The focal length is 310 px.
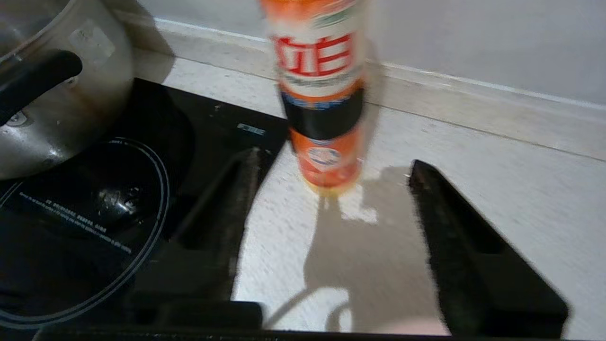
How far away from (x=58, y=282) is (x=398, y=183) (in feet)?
1.02

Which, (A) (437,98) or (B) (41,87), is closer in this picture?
(B) (41,87)

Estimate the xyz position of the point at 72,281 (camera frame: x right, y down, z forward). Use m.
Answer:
(-0.199, 0.092, 0.261)

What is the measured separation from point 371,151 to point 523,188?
0.13 metres

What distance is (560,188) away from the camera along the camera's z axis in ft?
0.85

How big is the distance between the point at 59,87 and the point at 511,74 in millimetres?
406

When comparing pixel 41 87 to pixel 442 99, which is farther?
pixel 442 99

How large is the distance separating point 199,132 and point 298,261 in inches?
7.00

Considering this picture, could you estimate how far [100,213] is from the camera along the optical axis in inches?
11.49

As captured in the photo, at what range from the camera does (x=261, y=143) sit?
0.32 meters

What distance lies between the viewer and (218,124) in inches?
13.25

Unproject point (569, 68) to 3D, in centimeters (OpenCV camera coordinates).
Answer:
(22.6, -9.0, 25.9)

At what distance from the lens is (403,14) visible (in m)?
0.29

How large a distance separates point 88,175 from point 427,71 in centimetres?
36.8

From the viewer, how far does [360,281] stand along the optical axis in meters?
0.24

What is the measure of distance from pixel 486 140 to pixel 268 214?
0.715 ft

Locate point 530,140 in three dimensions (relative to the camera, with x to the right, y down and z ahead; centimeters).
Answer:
(21.4, -3.2, 28.8)

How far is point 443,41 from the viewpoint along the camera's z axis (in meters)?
0.29

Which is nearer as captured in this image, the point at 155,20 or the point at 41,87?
the point at 41,87

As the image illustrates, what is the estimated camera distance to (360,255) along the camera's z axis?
0.837 feet

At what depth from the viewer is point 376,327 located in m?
0.23
